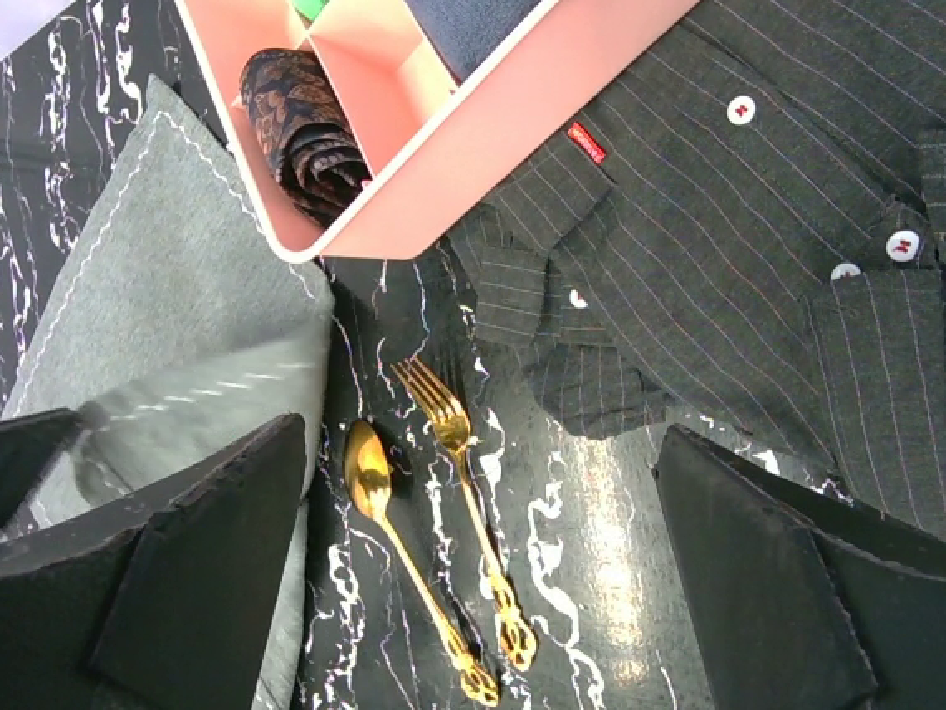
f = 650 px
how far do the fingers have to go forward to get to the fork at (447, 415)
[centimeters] 15.1 centimeters
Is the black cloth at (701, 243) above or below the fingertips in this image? Above
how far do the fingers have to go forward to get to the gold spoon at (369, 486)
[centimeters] 12.8 centimeters
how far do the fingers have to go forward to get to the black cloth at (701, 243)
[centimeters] 13.8 centimeters
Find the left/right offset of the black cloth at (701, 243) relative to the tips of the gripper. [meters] 0.099 meters right
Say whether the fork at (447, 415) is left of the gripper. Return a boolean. True
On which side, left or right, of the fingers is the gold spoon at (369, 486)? Left
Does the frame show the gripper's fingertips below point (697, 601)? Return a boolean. False
